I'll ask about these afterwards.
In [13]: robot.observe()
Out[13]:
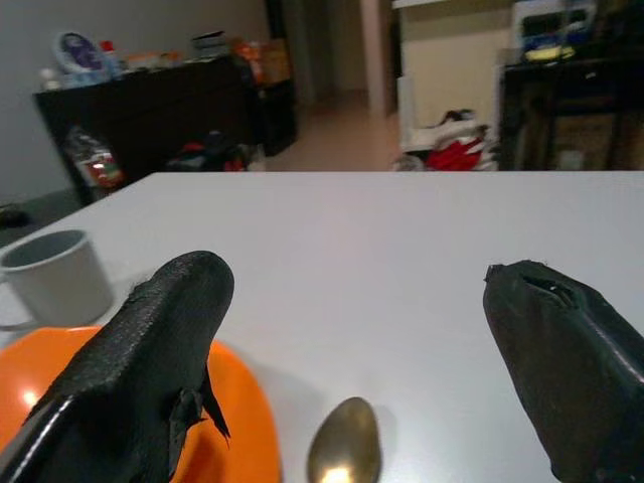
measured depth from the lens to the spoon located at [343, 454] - 23.4 centimeters
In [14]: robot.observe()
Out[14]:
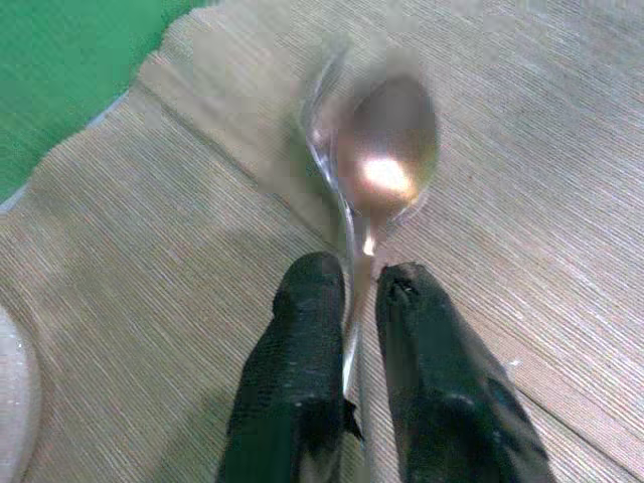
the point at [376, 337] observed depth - 12.0 centimeters
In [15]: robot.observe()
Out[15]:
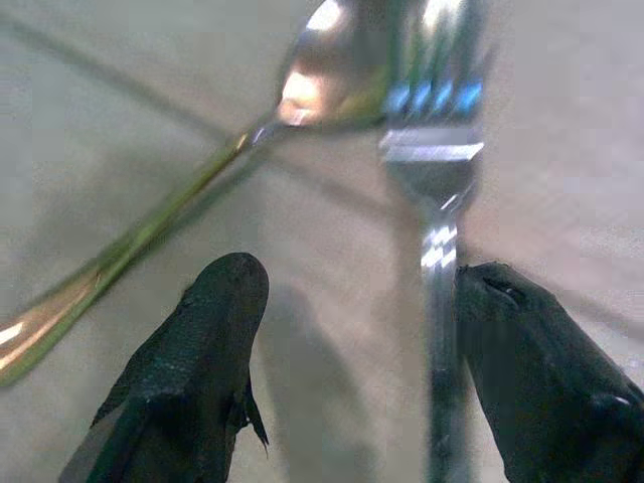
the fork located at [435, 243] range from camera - 12.0 centimeters
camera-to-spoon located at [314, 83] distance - 13.4 centimeters
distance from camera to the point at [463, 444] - 10.3 centimeters
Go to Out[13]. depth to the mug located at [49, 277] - 37.0 centimeters
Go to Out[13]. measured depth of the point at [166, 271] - 8.3 centimeters
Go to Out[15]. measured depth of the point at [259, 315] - 9.9 centimeters
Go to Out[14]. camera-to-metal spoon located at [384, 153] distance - 13.3 centimeters
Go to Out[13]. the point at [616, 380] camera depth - 6.0 centimeters
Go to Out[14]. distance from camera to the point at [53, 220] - 16.9 centimeters
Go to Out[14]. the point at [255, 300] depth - 14.5 centimeters
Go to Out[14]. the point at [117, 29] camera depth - 16.8 centimeters
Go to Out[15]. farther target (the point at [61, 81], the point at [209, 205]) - the point at [61, 81]
